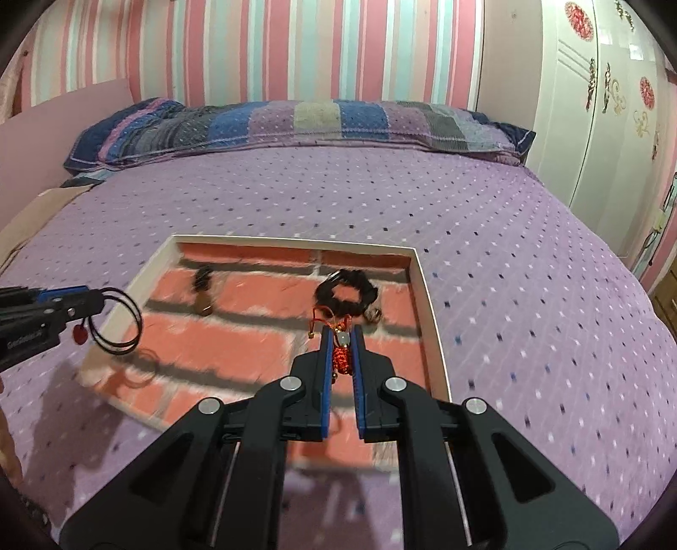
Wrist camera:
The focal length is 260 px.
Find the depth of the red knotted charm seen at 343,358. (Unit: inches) 4.3
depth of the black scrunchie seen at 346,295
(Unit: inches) 11.4
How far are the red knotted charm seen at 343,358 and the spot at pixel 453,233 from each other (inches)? 14.2
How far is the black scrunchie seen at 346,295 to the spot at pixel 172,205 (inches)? 17.2
